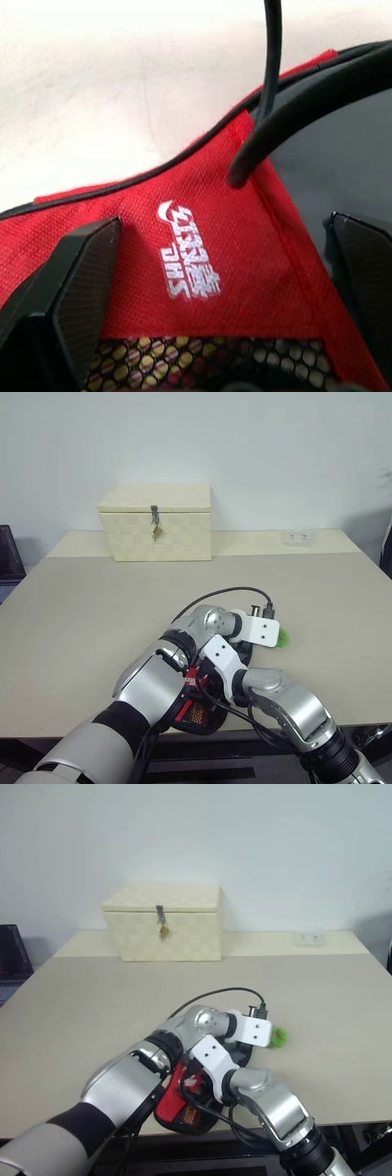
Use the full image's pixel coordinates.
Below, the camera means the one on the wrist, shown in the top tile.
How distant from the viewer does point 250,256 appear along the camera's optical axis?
9.4cm

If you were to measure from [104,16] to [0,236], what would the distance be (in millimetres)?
148

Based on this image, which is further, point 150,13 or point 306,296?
point 150,13

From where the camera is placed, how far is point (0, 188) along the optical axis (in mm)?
131

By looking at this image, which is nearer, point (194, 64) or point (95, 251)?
point (95, 251)

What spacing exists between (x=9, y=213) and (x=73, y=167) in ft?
0.108

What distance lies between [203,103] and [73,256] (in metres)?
0.101

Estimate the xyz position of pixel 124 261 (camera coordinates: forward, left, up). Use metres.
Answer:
(0.096, 0.021, -0.020)

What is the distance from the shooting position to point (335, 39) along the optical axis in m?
0.171

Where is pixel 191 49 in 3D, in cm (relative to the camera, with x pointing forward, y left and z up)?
(17.1, 0.2, 7.8)

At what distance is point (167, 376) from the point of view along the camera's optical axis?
3.42 inches

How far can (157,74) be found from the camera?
0.162 m

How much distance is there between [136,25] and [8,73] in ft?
0.247

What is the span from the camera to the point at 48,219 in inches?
4.18

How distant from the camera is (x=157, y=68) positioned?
16.5cm

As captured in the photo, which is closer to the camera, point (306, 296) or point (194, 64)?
point (306, 296)

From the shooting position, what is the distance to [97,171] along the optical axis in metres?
0.133
